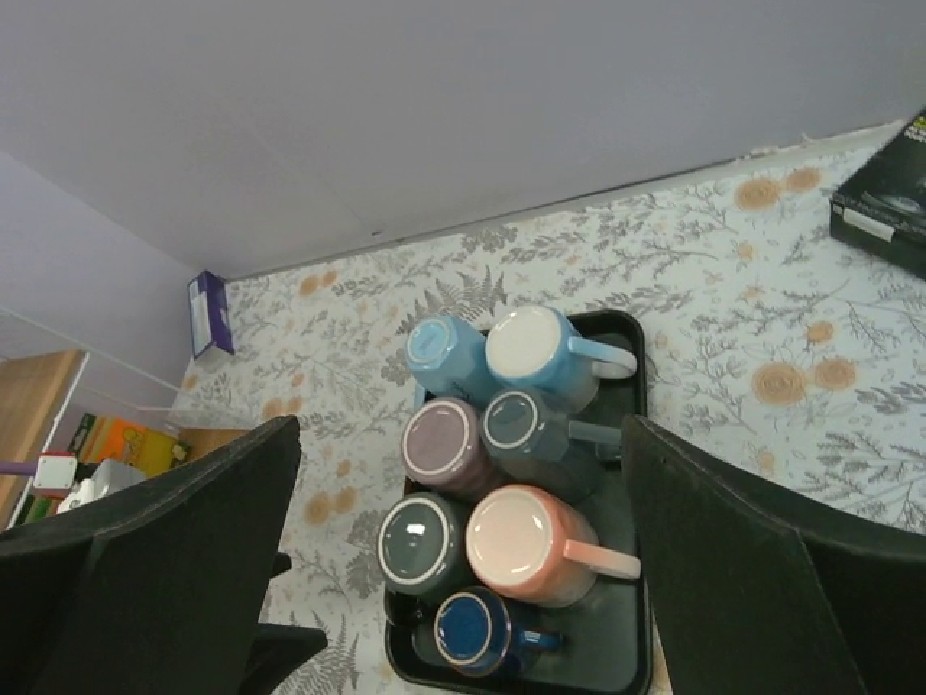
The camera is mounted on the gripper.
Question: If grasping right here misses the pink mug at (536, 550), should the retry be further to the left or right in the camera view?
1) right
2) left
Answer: 1

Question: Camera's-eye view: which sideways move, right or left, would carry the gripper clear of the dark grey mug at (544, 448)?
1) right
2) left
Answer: 2

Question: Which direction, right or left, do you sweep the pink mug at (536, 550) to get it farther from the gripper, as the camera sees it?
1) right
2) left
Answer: 1

